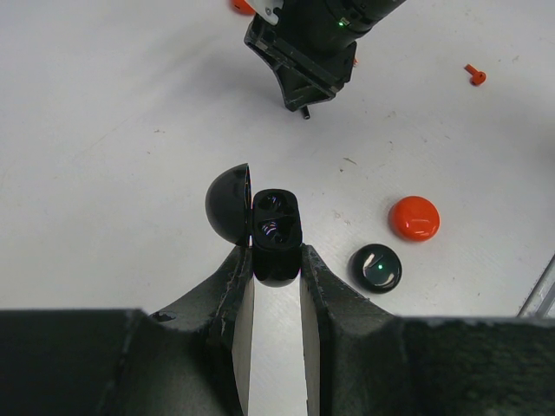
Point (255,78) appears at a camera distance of 40.8 centimetres.
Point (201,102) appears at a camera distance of 39.1 centimetres.
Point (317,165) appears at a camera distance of 37.7 centimetres.
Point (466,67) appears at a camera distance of 43.9 centimetres.
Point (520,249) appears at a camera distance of 36.4 centimetres.
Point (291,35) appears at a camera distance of 28.2 centimetres.
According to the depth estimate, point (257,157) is 37.4 centimetres from the camera.
